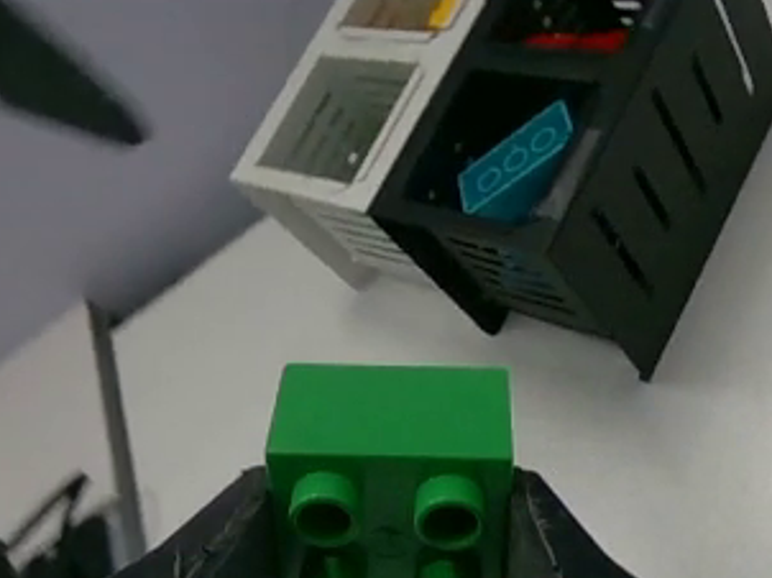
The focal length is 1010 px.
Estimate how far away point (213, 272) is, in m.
0.732
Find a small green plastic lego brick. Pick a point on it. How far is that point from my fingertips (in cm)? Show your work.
Where the fingertips would meet: at (392, 490), depth: about 14.9 cm
Small green plastic lego brick: at (389, 459), depth: about 12.7 cm
Ahead = object depth - fingertip depth = 12.7 - 14.9 = -2.2 cm
Right of the fingertips: about 0.0 cm
Down from the fingertips: about -0.7 cm
Total distance = sqrt(ahead^2 + right^2 + down^2) = sqrt((-2.2)^2 + 0.0^2 + (-0.7)^2) = 2.3 cm
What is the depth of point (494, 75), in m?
0.480
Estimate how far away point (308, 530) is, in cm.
13.2
